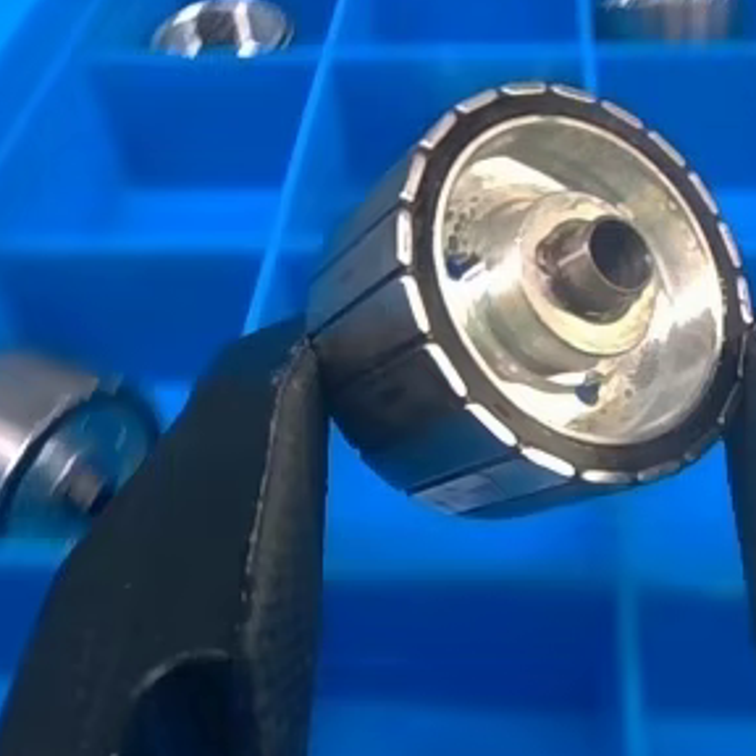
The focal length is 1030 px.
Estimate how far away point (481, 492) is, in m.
0.094
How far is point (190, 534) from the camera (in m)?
0.069
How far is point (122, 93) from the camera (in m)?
0.212
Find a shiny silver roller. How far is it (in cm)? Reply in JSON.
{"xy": [528, 300], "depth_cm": 9.2}
